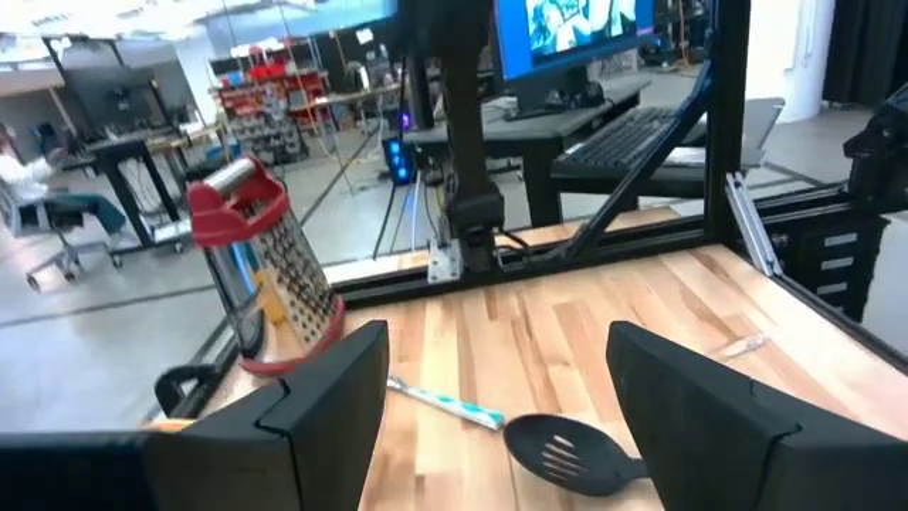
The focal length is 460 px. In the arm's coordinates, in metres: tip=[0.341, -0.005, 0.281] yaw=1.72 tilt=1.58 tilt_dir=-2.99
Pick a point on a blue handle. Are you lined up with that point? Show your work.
Blue handle: at (453, 406)
Where the gripper would land if lowered vertically: below the image
Error right in the image ≈ -0.062 m
Error up in the image ≈ 0.298 m
Image right, in the arm's axes = (cos(yaw), sin(yaw)) = (cos(1.72), sin(1.72)) = (-0.149, 0.989)
Image up, in the arm's axes = (-sin(yaw), cos(yaw)) = (-0.989, -0.149)
Move = error right * image right + error up * image up = -0.062 * (-0.149, 0.989) + 0.298 * (-0.989, -0.149) = (-0.285, -0.106) m
Goal = tip + move = (0.341, -0.005) + (-0.285, -0.106) = (0.056, -0.111) m
Length of the move = sqrt((-0.285)^2 + (-0.106)^2) = 0.304 m
Lined up (within 0.02 m)? 0.304 >= 0.02, so no
